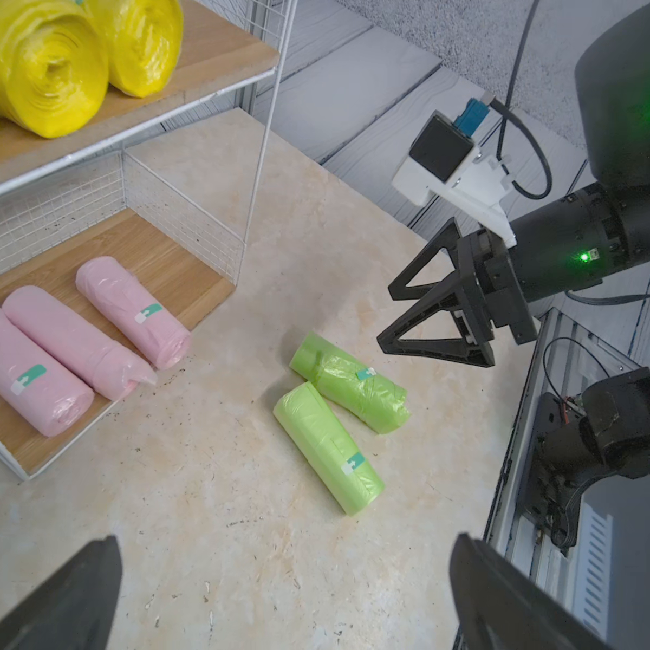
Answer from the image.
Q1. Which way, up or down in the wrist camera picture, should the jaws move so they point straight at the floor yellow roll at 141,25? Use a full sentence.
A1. In the gripper's camera frame, the direction toward the floor yellow roll at 141,25 is up.

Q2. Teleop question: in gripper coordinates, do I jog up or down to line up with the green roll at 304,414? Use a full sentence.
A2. In the gripper's frame, pointing straight at the green roll at 304,414 requires the gripper to move down.

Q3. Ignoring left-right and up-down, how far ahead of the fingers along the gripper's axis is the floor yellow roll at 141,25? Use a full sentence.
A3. Measured along the approach axis, the fingertips are short of the floor yellow roll at 141,25 by 16.7 cm.

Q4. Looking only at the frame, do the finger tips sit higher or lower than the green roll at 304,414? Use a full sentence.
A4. The finger tips are lower in the frame.

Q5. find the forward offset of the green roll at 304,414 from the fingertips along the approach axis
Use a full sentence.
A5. The approach-axis offset between the TCP and the green roll at 304,414 is 23.6 cm.

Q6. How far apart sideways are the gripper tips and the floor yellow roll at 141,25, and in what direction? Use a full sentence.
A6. Laterally, the floor yellow roll at 141,25 lies away from the gripper tips by 6.7 cm left.

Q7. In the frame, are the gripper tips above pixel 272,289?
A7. No.

